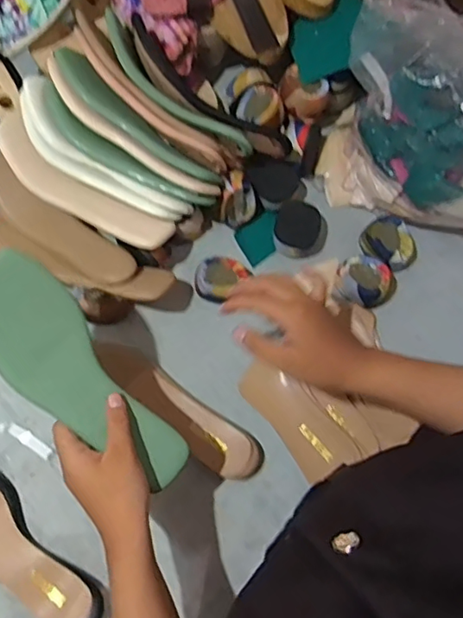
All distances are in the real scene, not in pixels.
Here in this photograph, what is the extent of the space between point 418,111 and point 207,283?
0.912 ft

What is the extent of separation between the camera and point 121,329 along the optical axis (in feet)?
2.059

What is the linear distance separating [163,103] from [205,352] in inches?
11.05

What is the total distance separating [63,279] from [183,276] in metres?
0.137

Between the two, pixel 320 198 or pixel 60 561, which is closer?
pixel 60 561

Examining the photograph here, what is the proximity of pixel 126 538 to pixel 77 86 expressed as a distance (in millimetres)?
458

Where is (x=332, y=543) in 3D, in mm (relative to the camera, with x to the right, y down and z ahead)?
(53, 123, 290)

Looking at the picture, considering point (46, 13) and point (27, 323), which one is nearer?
point (27, 323)

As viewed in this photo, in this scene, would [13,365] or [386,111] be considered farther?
[386,111]

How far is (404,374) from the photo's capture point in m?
0.465

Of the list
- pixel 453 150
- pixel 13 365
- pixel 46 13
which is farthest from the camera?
pixel 46 13

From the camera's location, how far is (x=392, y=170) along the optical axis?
589 millimetres

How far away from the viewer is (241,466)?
568mm

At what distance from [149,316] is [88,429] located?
0.195 meters

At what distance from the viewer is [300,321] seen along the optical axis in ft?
1.502

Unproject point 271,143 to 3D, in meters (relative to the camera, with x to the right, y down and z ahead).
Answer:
(0.045, -0.184, 0.606)

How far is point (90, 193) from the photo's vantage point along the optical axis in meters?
0.598

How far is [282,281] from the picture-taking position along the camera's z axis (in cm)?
49.5

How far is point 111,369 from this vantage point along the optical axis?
587 millimetres

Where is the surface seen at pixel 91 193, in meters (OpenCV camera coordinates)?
(-0.155, -0.128, 0.598)

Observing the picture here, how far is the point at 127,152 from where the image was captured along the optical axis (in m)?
0.594

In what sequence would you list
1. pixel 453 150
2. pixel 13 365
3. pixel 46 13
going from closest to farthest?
1. pixel 13 365
2. pixel 453 150
3. pixel 46 13

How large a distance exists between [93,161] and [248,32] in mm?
234
